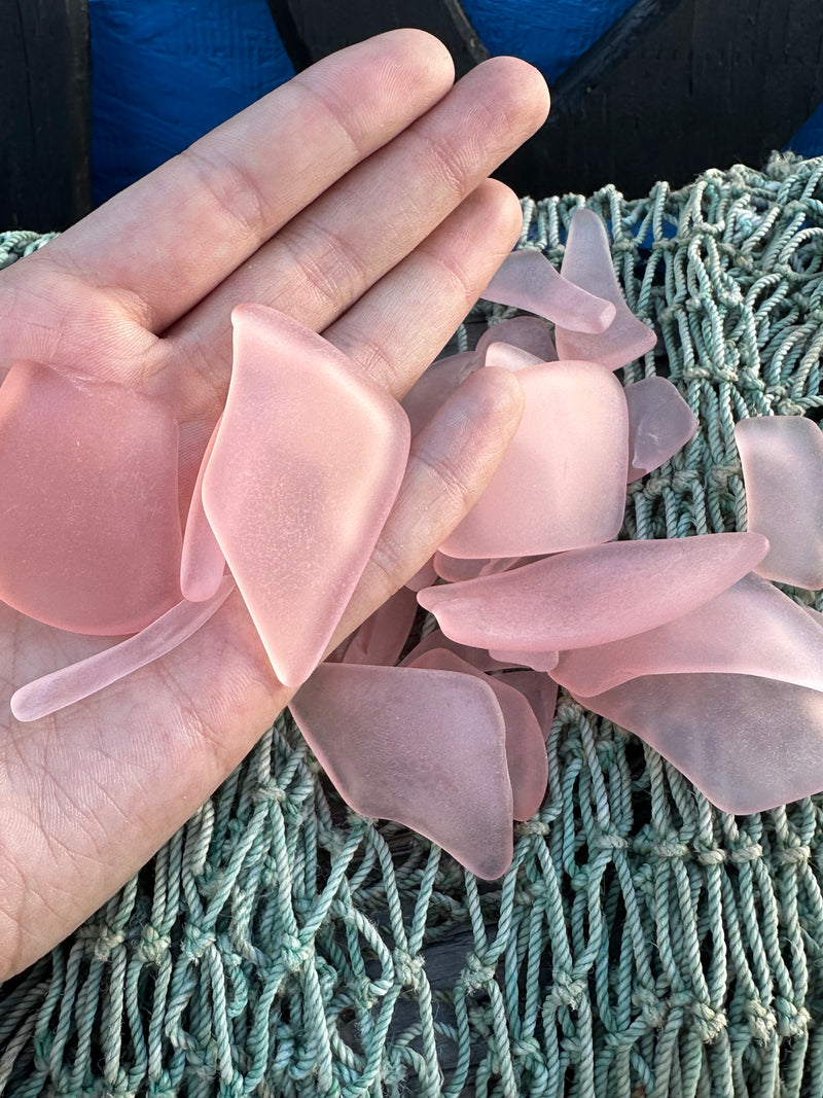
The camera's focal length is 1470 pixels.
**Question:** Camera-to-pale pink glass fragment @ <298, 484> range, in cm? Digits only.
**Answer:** 24.2

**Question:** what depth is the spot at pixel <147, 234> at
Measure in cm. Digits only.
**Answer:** 27.5

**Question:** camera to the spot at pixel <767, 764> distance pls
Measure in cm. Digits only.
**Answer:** 24.1

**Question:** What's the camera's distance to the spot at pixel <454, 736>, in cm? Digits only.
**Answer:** 24.7

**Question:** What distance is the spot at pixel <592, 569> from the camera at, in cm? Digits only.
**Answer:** 25.2

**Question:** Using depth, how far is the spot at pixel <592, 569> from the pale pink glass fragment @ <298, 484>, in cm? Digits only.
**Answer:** 5.2

